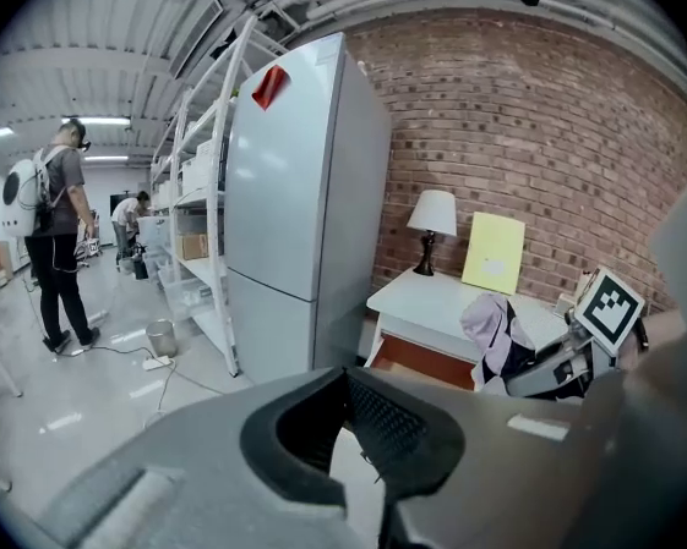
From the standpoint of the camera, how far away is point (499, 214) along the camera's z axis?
2.192ft

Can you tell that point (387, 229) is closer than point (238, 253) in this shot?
No

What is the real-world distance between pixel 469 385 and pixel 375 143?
922 millimetres

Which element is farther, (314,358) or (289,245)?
(314,358)

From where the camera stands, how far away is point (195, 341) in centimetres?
106.3

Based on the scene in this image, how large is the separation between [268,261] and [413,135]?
91.8 cm

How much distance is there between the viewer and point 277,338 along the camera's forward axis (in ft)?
2.07

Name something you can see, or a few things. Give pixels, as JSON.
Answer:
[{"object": "person", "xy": [58, 242]}]

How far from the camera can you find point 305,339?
1.825 ft

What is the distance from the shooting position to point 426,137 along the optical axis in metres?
0.75

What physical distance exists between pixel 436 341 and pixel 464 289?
35.1 cm

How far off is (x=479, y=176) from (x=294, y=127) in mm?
795

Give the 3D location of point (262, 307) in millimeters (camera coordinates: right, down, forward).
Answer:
(-293, 119, 633)

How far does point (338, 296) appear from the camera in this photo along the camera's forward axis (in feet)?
2.24

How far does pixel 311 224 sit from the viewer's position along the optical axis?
1.517 feet

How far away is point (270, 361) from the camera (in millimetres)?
699

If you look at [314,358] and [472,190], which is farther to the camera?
[472,190]

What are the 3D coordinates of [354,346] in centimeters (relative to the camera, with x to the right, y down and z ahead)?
(6.5, 42.4, 103.5)
